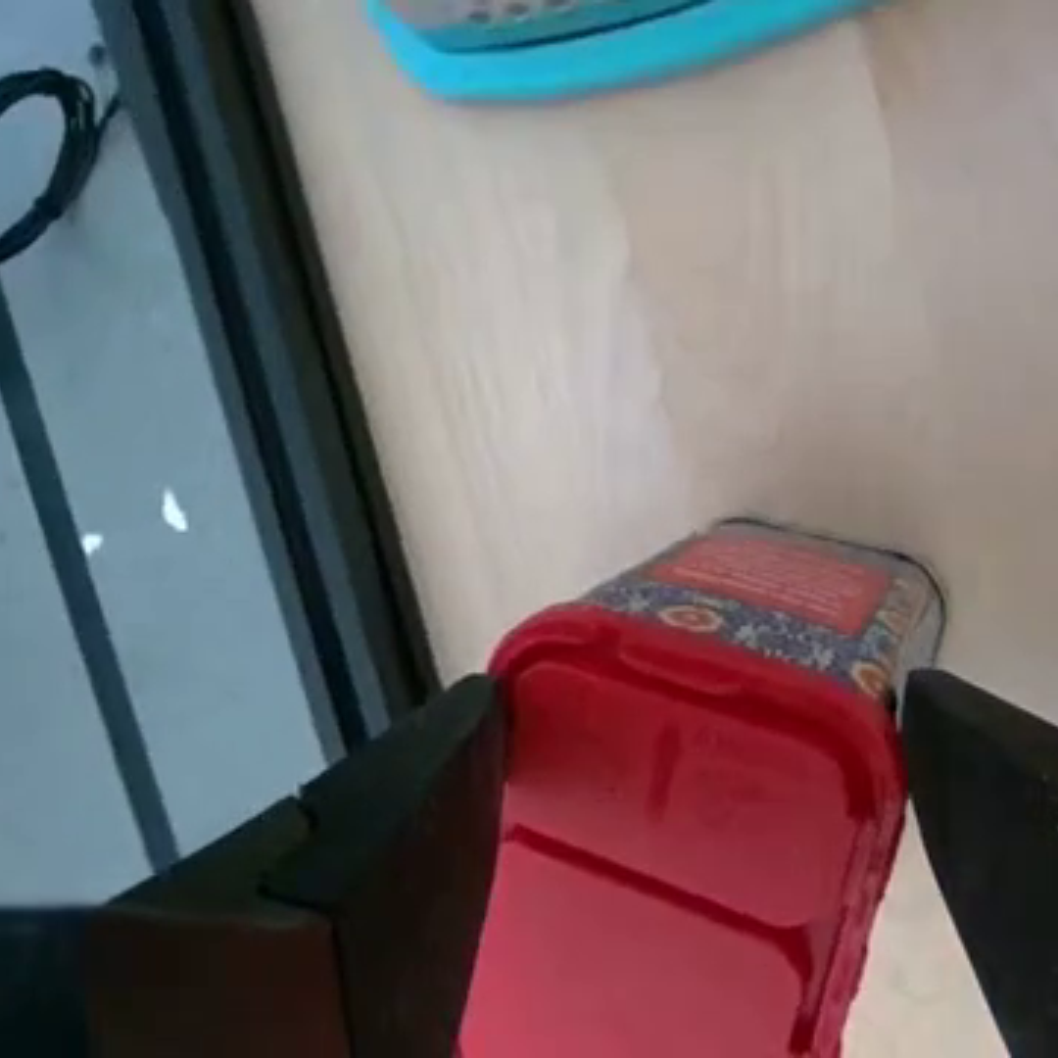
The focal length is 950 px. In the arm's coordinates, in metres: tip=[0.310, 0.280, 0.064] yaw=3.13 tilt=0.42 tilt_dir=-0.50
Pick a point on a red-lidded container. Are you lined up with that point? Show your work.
Red-lidded container: pixel (703, 780)
Where the gripper would land: (698, 703)
Gap right in the image ≈ 0.005 m
Gap up in the image ≈ -0.003 m
Image right, in the arm's axes = (cos(yaw), sin(yaw)) = (cos(3.13), sin(3.13)) = (-1.000, 0.012)
Image up, in the arm's axes = (-sin(yaw), cos(yaw)) = (-0.012, -1.000)
Move = gap right × image right + gap up × image up = 0.005 × (-1.000, 0.012) + (-0.003) × (-0.012, -1.000) = (-0.005, 0.003) m
Target = tip + move = (0.310, 0.280) + (-0.005, 0.003) = (0.305, 0.283) m
Length of the move = √((-0.005)² + 0.003²) = 0.006 m
Lined up (within 0.02 m)? 0.006 < 0.02, so yes
